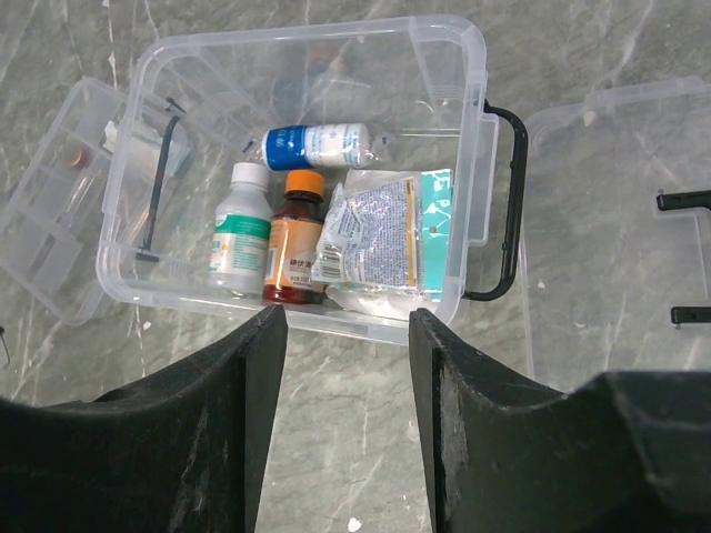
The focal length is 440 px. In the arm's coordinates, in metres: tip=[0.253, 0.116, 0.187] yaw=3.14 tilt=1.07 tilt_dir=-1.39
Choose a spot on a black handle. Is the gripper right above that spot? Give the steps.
Black handle: pixel (514, 213)
Going straight down, the gripper lands at: (438, 324)
Offset right in the picture ≈ 0.055 m
Offset up in the picture ≈ 0.059 m
Picture right, in the arm's axes = (cos(yaw), sin(yaw)) = (cos(3.14), sin(3.14)) = (-1.000, 0.002)
Picture up, in the arm's axes = (-sin(yaw), cos(yaw)) = (-0.002, -1.000)
Move = offset right · picture right + offset up · picture up = 0.055 · (-1.000, 0.002) + 0.059 · (-0.002, -1.000) = (-0.055, -0.059) m
Target = tip + move = (0.253, 0.116) + (-0.055, -0.059) = (0.198, 0.057) m
Distance to move = √((-0.055)² + (-0.059)²) = 0.081 m
Lined up (within 0.02 m)? 0.081 ≥ 0.02, so no
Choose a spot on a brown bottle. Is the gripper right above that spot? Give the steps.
Brown bottle: pixel (297, 224)
Going straight down, the gripper lands at: (438, 324)
Offset right in the picture ≈ -0.091 m
Offset up in the picture ≈ 0.069 m
Picture right, in the arm's axes = (cos(yaw), sin(yaw)) = (cos(3.14), sin(3.14)) = (-1.000, 0.002)
Picture up, in the arm's axes = (-sin(yaw), cos(yaw)) = (-0.002, -1.000)
Move = offset right · picture right + offset up · picture up = -0.091 · (-1.000, 0.002) + 0.069 · (-0.002, -1.000) = (0.091, -0.069) m
Target = tip + move = (0.253, 0.116) + (0.091, -0.069) = (0.344, 0.047) m
Distance to move = √(0.091² + (-0.069)²) = 0.114 m
Lined up (within 0.02 m)? 0.114 ≥ 0.02, so no
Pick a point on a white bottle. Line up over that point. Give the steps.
White bottle: pixel (242, 217)
Going straight down, the gripper lands at: (438, 324)
Offset right in the picture ≈ -0.136 m
Offset up in the picture ≈ 0.079 m
Picture right, in the arm's axes = (cos(yaw), sin(yaw)) = (cos(3.14), sin(3.14)) = (-1.000, 0.002)
Picture up, in the arm's axes = (-sin(yaw), cos(yaw)) = (-0.002, -1.000)
Move = offset right · picture right + offset up · picture up = -0.136 · (-1.000, 0.002) + 0.079 · (-0.002, -1.000) = (0.136, -0.079) m
Target = tip + move = (0.253, 0.116) + (0.136, -0.079) = (0.389, 0.037) m
Distance to move = √(0.136² + (-0.079)²) = 0.157 m
Lined up to begin with (within 0.02 m)? 0.157 ≥ 0.02, so no
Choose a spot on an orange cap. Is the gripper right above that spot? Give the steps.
Orange cap: pixel (300, 180)
Going straight down, the gripper lands at: (438, 324)
Offset right in the picture ≈ -0.093 m
Offset up in the picture ≈ 0.105 m
Picture right, in the arm's axes = (cos(yaw), sin(yaw)) = (cos(3.14), sin(3.14)) = (-1.000, 0.002)
Picture up, in the arm's axes = (-sin(yaw), cos(yaw)) = (-0.002, -1.000)
Move = offset right · picture right + offset up · picture up = -0.093 · (-1.000, 0.002) + 0.105 · (-0.002, -1.000) = (0.093, -0.105) m
Target = tip + move = (0.253, 0.116) + (0.093, -0.105) = (0.346, 0.011) m
Distance to move = √(0.093² + (-0.105)²) = 0.140 m
Lined up (within 0.02 m)? 0.140 ≥ 0.02, so no
